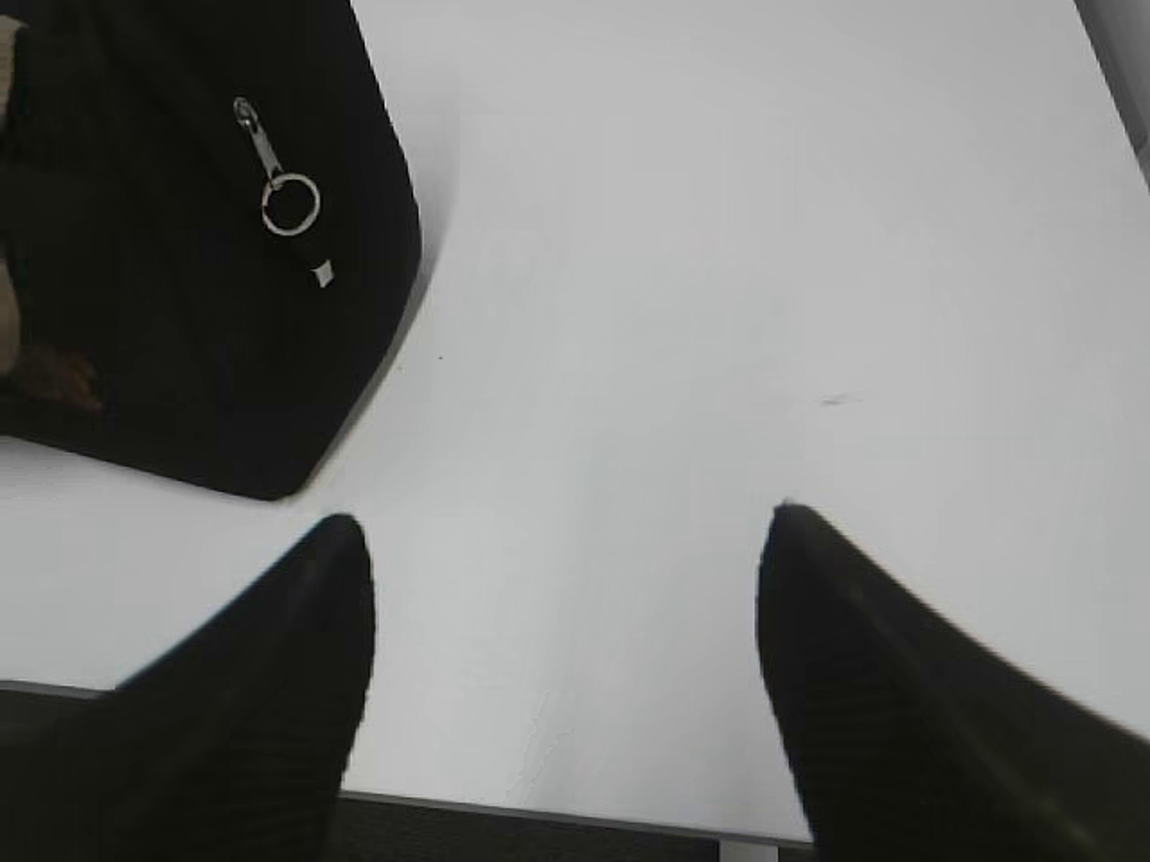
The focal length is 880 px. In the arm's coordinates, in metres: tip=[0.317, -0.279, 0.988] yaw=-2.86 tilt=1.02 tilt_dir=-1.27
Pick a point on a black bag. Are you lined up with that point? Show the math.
Black bag: at (180, 232)
Where the gripper would land, going straight down: (575, 845)
Offset right in the image ≈ -0.136 m
Offset up in the image ≈ 0.179 m
Image right, in the arm's axes = (cos(yaw), sin(yaw)) = (cos(-2.86), sin(-2.86)) = (-0.961, -0.278)
Image up, in the arm's axes = (-sin(yaw), cos(yaw)) = (0.278, -0.961)
Move = offset right × image right + offset up × image up = -0.136 × (-0.961, -0.278) + 0.179 × (0.278, -0.961) = (0.180, -0.134) m
Goal = tip + move = (0.317, -0.279) + (0.180, -0.134) = (0.497, -0.413) m
Distance to move = √(0.180² + (-0.134)²) = 0.224 m
Lined up (within 0.02 m)? 0.224 ≥ 0.02, so no
